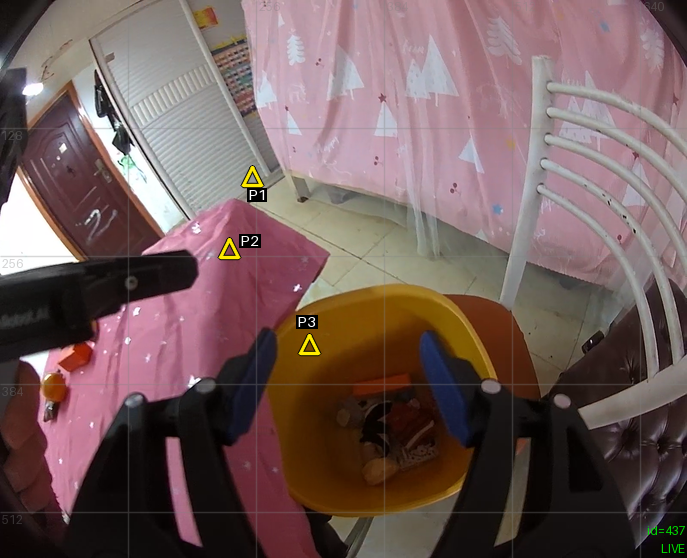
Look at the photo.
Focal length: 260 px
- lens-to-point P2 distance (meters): 0.230
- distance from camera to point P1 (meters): 1.998
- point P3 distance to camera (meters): 0.303
